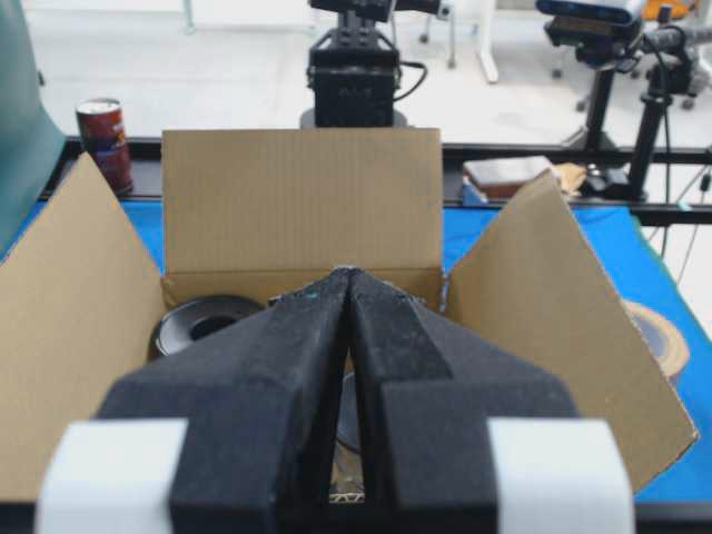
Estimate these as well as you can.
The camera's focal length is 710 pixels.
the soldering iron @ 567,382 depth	not visible
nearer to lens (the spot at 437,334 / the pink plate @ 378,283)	pink plate not visible
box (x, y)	300,200
